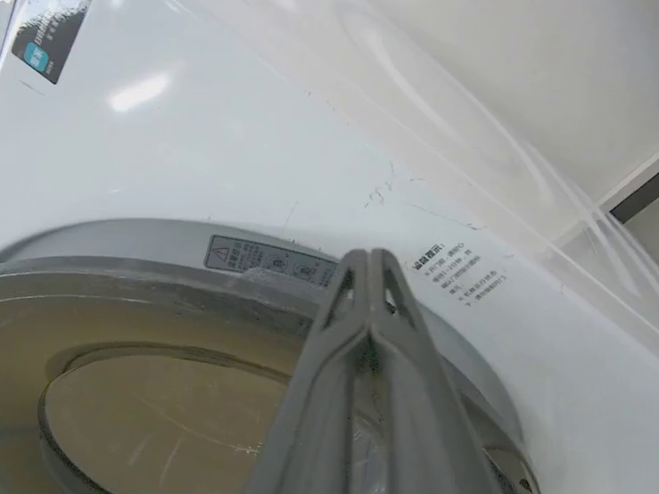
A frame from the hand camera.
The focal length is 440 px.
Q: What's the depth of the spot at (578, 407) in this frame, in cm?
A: 29.3 cm
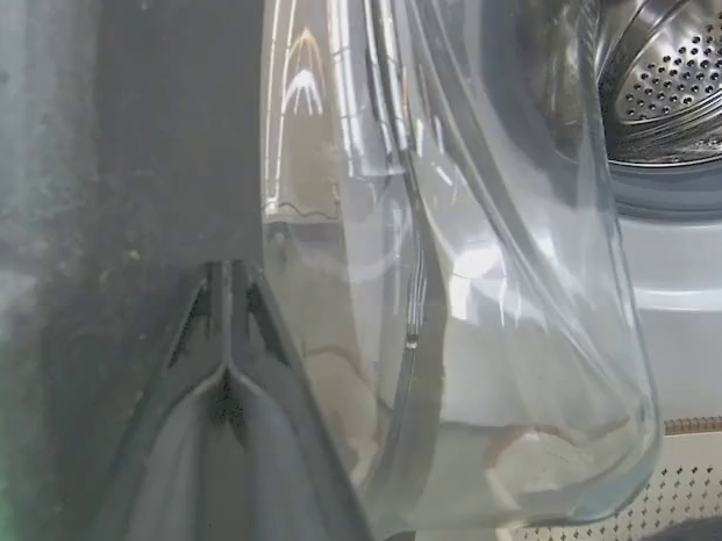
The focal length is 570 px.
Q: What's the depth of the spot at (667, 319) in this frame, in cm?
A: 56.7 cm
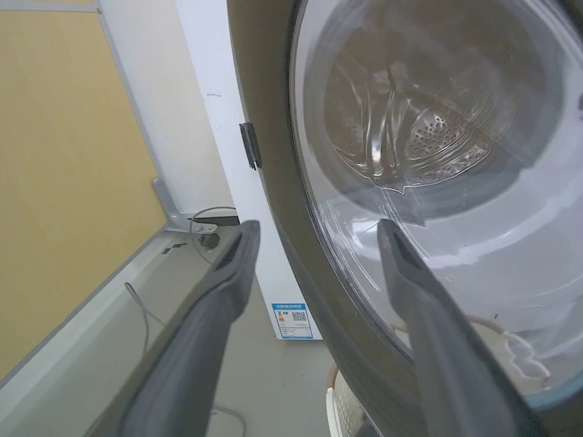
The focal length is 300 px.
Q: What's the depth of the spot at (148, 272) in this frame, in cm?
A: 104.9 cm
